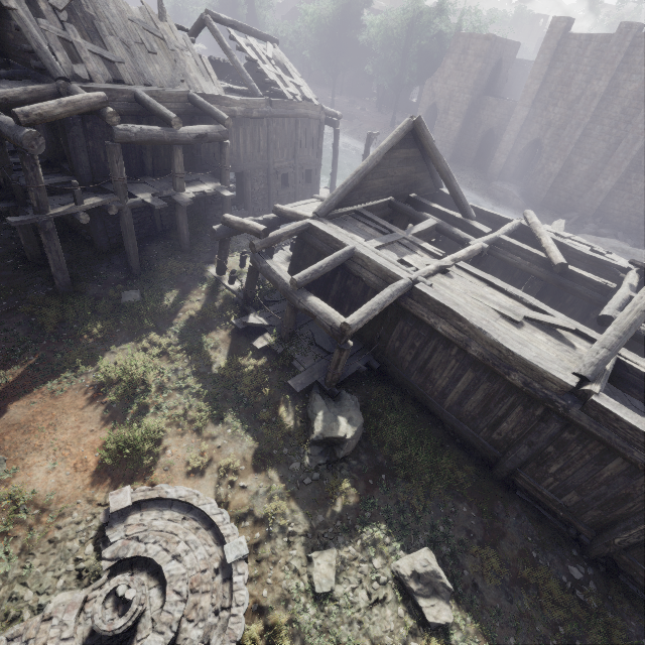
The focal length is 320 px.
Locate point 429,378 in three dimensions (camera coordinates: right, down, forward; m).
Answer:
(3.26, 1.70, 9.78)

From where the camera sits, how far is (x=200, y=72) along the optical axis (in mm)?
15484

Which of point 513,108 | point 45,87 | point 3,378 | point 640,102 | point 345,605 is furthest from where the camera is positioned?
point 513,108

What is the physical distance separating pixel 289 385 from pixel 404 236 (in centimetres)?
670

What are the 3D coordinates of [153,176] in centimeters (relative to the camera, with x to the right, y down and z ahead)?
(-728, -628, 1391)

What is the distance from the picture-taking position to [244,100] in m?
15.9

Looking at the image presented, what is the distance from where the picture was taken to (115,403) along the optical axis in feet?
28.7

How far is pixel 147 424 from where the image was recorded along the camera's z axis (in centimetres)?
834

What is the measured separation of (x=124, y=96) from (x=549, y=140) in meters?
33.5

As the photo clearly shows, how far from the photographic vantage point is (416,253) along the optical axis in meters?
11.1

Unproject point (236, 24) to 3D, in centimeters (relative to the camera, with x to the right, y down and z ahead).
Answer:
(-490, -1694, 1834)

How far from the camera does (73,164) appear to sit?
11.8 meters

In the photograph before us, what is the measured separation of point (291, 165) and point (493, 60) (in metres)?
26.8

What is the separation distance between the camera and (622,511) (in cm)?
712

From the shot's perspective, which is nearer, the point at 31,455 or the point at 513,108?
the point at 31,455

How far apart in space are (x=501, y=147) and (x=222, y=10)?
46.1m

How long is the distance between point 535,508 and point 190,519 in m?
8.62

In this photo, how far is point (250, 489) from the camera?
7824 mm

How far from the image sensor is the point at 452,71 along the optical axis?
33062mm

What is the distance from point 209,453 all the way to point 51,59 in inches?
543

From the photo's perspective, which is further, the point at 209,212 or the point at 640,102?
the point at 640,102

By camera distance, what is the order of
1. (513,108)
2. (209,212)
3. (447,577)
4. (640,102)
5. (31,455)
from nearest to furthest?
(447,577), (31,455), (209,212), (640,102), (513,108)

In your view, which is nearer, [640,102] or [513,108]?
[640,102]
